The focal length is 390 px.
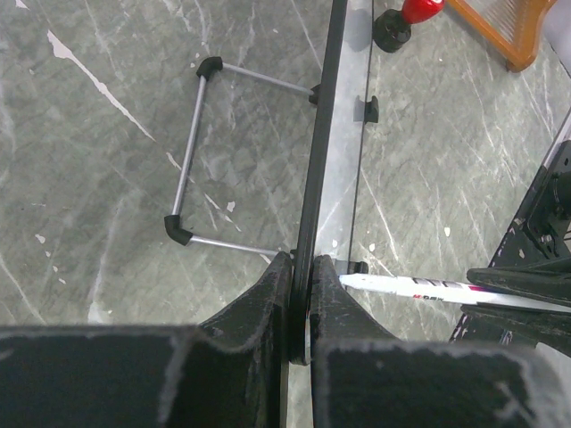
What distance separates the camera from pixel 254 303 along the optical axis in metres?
0.097

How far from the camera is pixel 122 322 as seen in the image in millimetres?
272

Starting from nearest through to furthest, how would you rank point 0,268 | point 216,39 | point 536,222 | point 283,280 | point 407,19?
point 283,280 → point 0,268 → point 216,39 → point 407,19 → point 536,222

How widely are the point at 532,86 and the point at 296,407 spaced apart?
54.6cm

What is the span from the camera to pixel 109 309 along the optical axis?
0.270 metres

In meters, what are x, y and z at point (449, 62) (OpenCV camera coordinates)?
(0.206, -0.190, 0.466)

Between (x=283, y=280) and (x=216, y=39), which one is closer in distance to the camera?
(x=283, y=280)

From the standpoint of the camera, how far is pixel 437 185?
1.376 ft

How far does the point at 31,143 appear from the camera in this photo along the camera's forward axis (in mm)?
269

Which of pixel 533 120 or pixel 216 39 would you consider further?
pixel 533 120

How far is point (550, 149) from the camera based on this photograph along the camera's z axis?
0.530m

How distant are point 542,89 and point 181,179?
0.555 metres

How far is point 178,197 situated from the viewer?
0.300m

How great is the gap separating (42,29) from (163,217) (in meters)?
0.154

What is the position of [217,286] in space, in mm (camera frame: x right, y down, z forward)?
(-52, 56, 301)

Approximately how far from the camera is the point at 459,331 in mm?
394

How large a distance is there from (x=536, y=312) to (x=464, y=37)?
0.436 m
